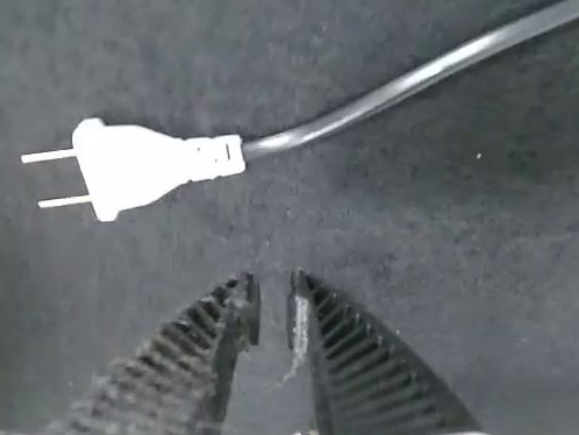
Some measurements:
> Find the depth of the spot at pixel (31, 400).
0.204 m
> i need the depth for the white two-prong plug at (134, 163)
0.132 m
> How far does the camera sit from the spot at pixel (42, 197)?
0.147 m
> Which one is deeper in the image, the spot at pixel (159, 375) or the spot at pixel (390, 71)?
The spot at pixel (390, 71)
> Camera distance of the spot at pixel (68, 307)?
0.173 m
